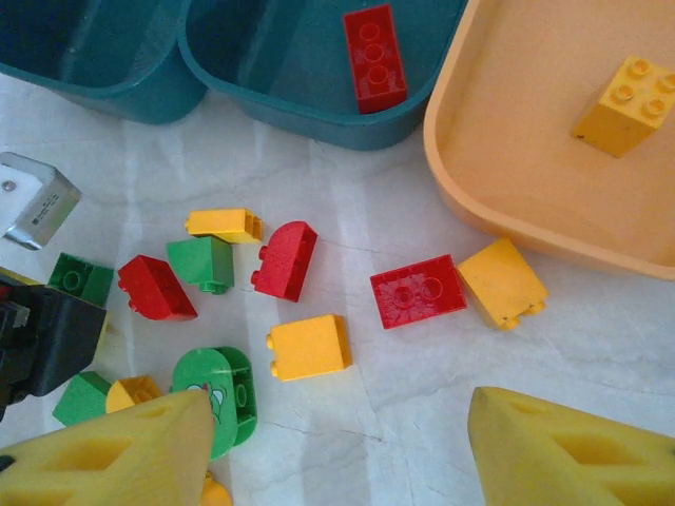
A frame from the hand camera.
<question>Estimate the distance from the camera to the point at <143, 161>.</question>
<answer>roughly 12.4 in</answer>
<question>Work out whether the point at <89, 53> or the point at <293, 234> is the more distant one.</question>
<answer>the point at <89, 53></answer>
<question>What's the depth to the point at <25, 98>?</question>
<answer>roughly 13.8 in</answer>
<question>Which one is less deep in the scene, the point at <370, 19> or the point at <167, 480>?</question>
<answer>the point at <167, 480></answer>
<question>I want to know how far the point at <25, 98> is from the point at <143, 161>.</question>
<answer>roughly 5.5 in</answer>
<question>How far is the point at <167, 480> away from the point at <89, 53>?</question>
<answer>roughly 15.2 in</answer>
